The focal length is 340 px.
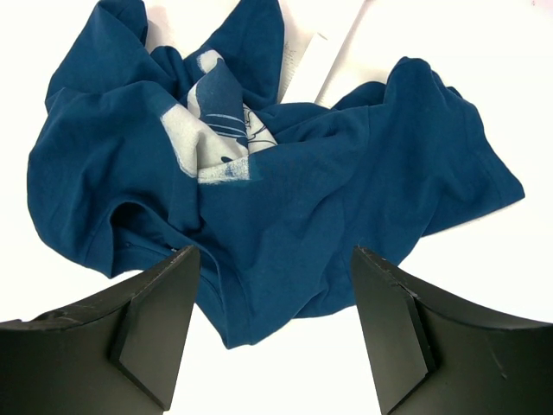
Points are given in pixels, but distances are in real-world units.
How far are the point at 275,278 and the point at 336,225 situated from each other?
2.84 inches

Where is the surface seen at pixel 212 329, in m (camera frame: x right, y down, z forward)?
(-0.059, 0.121, 0.331)

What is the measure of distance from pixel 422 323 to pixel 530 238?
31.6cm

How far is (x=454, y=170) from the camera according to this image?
0.30m

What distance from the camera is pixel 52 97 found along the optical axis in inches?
13.25

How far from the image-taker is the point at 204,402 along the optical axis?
328mm

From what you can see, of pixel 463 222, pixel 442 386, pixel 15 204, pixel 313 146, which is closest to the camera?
pixel 442 386

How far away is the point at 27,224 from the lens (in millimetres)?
351

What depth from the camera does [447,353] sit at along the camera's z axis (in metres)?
0.06

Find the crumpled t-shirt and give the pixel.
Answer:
(363, 165)

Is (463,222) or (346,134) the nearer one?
(346,134)

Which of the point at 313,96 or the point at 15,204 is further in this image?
the point at 15,204

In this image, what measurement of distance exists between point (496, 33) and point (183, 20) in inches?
12.28

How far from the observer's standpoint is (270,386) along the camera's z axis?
324 mm

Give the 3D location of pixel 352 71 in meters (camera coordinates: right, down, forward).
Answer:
(0.078, -0.133, 0.335)

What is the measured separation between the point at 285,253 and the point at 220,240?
61mm

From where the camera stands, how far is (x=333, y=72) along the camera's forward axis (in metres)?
0.33

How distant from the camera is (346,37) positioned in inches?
13.20
